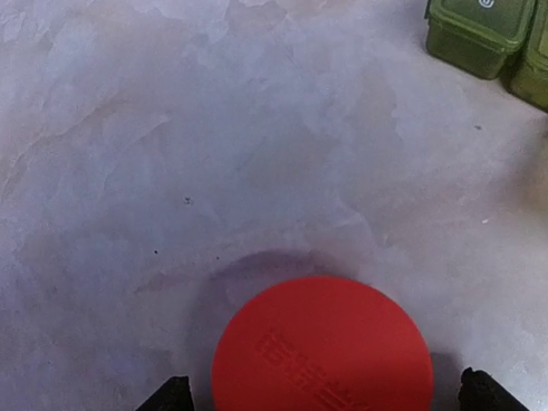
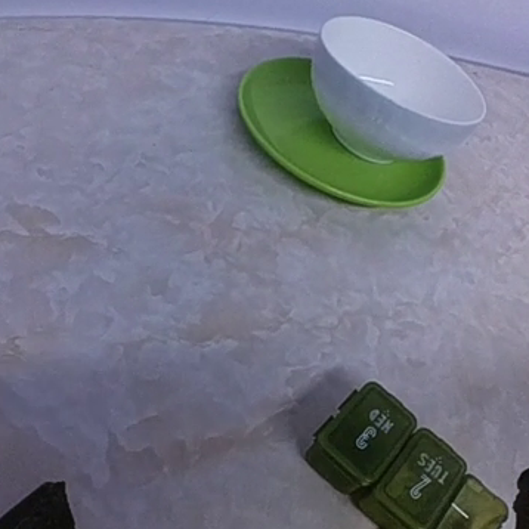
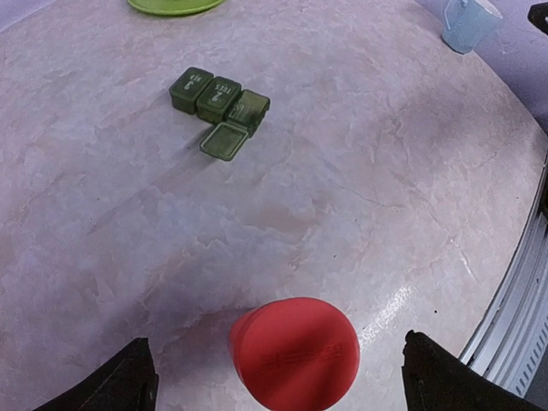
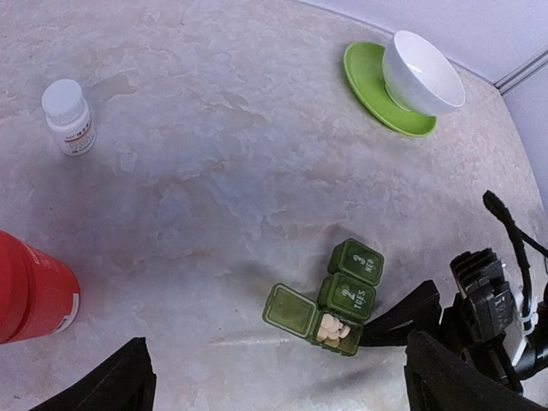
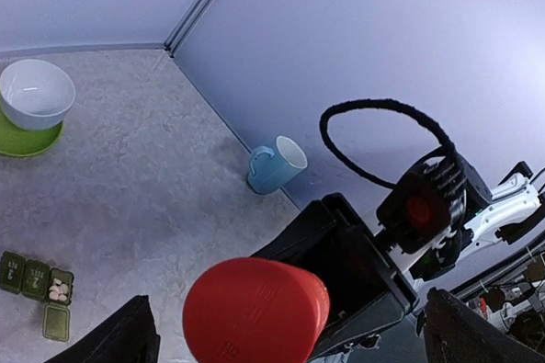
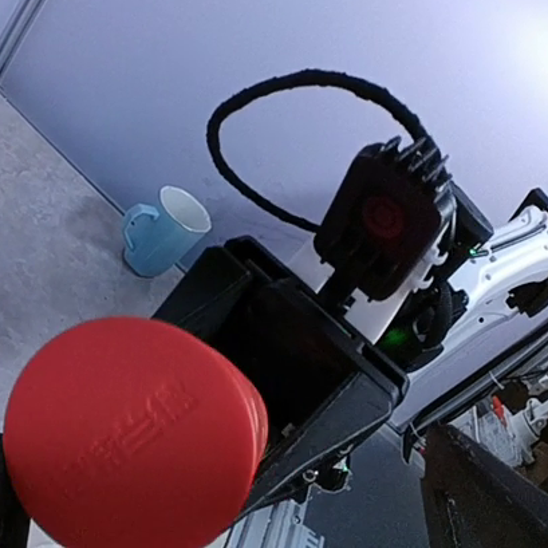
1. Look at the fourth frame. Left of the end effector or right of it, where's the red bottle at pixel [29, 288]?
Easy: left.
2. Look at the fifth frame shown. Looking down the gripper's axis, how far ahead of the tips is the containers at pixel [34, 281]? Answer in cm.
10.6 centimetres along the approach axis.
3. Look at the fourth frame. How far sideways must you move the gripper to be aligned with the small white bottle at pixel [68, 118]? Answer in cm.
Just about 13.4 centimetres left.
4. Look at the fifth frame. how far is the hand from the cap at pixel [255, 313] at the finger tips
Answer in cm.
Distance is 1.9 centimetres.
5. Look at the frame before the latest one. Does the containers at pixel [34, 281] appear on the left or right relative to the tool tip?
The containers at pixel [34, 281]? left.
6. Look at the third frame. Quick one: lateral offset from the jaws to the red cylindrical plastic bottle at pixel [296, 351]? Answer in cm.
Best guess: 0.7 centimetres right.
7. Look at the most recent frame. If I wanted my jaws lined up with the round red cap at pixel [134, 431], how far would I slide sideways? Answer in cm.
Should be 1.7 centimetres left.
